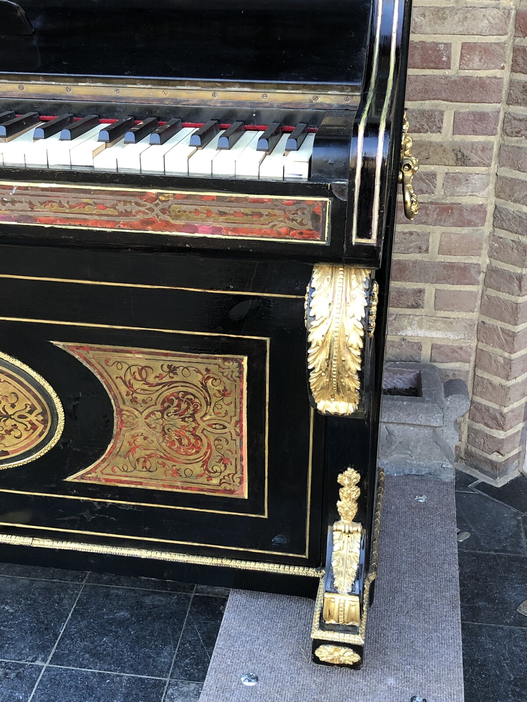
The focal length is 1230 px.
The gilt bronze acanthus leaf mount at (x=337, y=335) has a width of 0.09 m.
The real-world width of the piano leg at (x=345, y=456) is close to 0.09 m.
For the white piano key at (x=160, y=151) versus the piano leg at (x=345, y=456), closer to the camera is the white piano key.
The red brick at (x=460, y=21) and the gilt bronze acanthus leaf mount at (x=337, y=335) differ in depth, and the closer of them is the gilt bronze acanthus leaf mount.
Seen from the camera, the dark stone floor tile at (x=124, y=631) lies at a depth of 2.36 m.
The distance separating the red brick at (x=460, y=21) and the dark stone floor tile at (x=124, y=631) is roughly 1.40 m.
